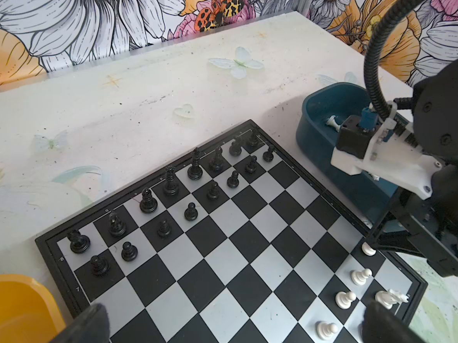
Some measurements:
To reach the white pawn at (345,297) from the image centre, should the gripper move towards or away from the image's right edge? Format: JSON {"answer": "towards"}
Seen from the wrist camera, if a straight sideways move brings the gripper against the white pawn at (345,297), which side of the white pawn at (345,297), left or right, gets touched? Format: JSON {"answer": "left"}
